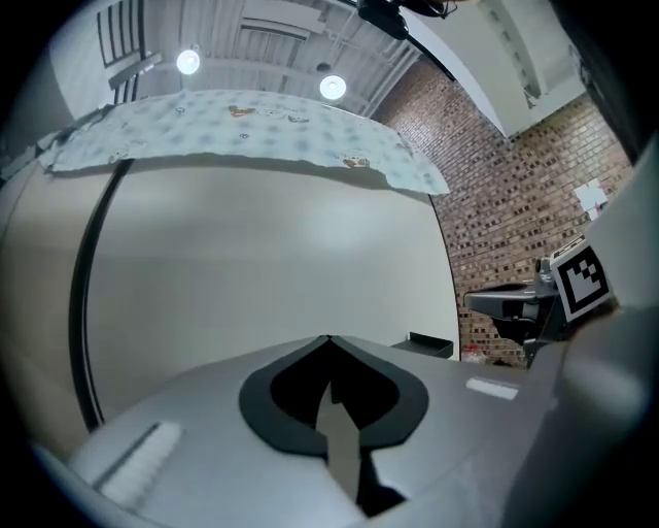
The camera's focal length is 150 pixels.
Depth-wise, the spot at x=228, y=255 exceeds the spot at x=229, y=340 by 3.0 cm.
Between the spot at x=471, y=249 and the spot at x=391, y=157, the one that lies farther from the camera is the spot at x=471, y=249.
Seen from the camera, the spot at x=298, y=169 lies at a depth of 30.2 cm.
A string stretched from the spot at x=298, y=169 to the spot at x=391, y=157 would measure 34.3 cm.
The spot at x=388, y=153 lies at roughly 44.5 cm from the camera.
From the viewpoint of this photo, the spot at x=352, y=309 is 26.0 cm away.
